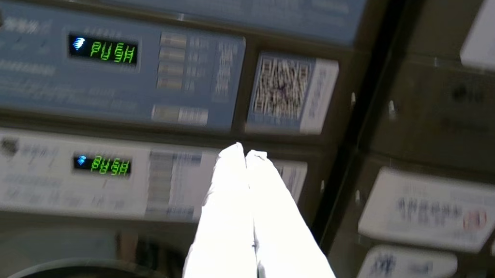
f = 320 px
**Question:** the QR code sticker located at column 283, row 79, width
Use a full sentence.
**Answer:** The estimated width of the QR code sticker located at column 283, row 79 is 2.4 in.

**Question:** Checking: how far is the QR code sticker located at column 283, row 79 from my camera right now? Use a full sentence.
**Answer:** The camera depth at the QR code sticker located at column 283, row 79 is 14.5 in.

